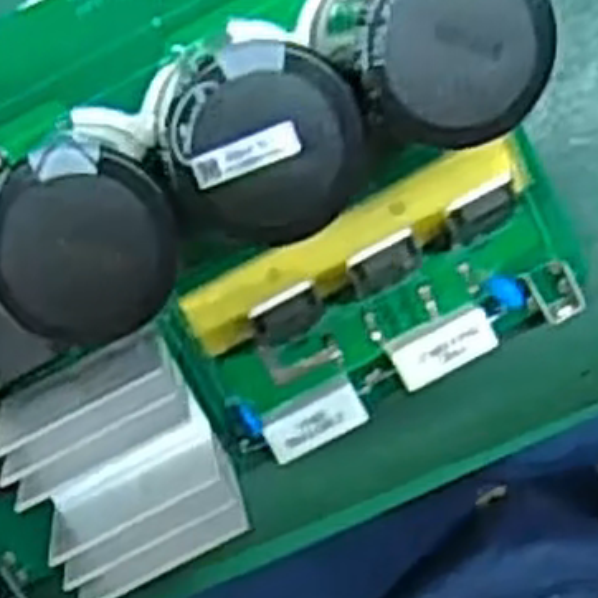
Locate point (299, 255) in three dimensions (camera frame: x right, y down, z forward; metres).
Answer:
(0.000, -0.010, 0.265)

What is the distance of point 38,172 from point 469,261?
108 mm

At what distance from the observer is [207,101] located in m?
0.20

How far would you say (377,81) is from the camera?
205 millimetres

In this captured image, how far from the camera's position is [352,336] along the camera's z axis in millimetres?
268

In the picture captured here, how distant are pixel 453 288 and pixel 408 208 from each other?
0.02 metres

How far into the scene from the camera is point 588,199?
278mm

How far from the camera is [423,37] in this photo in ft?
0.67

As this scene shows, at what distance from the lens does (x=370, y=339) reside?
269 mm

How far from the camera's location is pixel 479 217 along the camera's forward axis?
24.3cm

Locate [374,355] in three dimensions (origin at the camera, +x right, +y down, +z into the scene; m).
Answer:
(0.017, 0.013, 0.270)

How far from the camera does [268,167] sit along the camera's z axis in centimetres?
20.7

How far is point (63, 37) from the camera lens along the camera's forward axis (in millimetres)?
249

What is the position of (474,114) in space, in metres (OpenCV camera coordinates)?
(0.030, -0.031, 0.208)

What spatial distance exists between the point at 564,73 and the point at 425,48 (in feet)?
0.27
